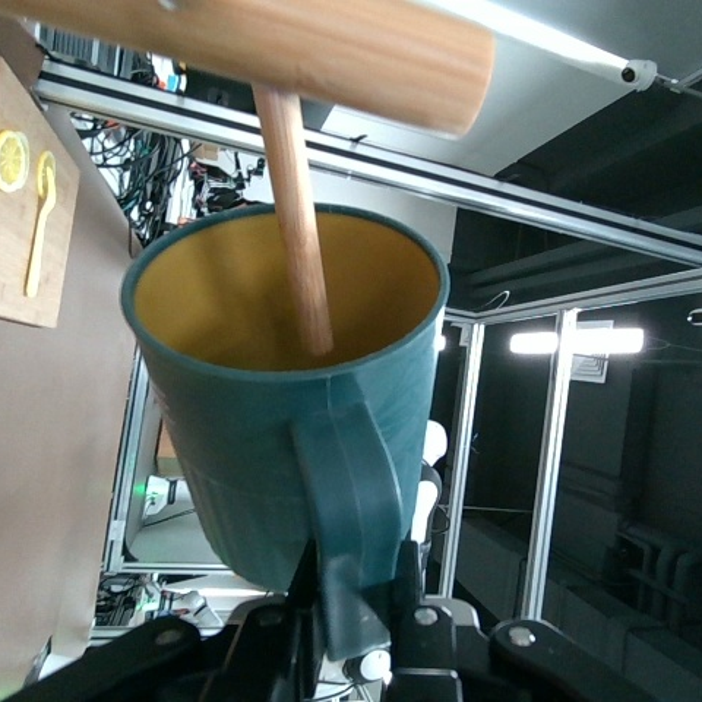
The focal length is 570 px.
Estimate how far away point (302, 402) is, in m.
0.111
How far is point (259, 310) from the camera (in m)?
0.170
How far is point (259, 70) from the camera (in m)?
0.114
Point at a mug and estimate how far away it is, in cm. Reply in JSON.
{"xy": [299, 445], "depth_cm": 11.4}
